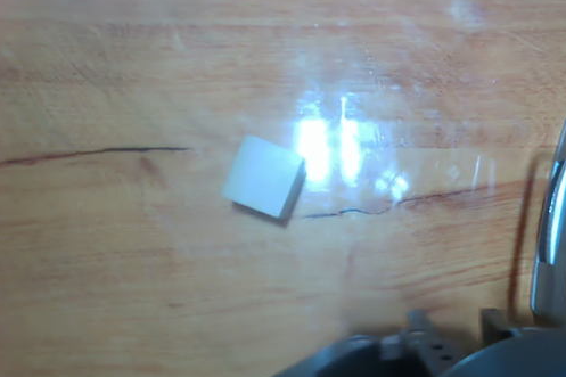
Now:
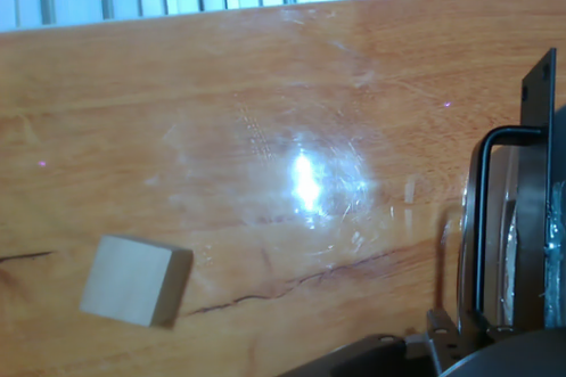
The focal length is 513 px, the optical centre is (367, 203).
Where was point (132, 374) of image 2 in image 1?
[248, 261]
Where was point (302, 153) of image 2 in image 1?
[413, 88]
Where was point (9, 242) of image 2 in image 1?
[153, 135]
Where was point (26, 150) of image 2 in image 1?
[174, 57]
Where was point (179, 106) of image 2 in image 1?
[310, 33]
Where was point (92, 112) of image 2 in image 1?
[234, 29]
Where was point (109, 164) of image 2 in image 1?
[245, 78]
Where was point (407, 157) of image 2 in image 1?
[507, 103]
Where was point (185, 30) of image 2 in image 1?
out of view
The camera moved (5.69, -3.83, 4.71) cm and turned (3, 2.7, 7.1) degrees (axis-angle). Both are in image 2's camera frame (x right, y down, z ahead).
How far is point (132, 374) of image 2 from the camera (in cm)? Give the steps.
Same point in image 1: (248, 261)
Lens distortion: small
Without the rotation = (248, 261) rotated by (-3, -2.7, -7.1) degrees = (231, 305)
Parallax in x = 231 - 132 = 99 px
Pixels from centre = 231 - 367 = -136 px
Depth = (focal length * move right - pixels from centre * move ahead) / parallax = (513 * 5.69 - (-136) * 4.71) / 99 = (2918.97 - (-640.56)) / 99 = 3559.53 / 99 = 36.0 cm
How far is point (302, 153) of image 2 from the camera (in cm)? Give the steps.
Same point in image 1: (413, 88)
Lens distortion: small
Without the rotation = (413, 88) rotated by (-3, -2.7, -7.1) degrees = (376, 113)
Parallax in x = 376 - 302 = 74 px
Pixels from centre = 376 - 367 = 9 px
Depth = (focal length * move right - pixels from centre * move ahead) / parallax = (513 * 5.69 - 9 * 4.71) / 74 = (2918.97 - 42.39) / 74 = 2876.58 / 74 = 38.9 cm
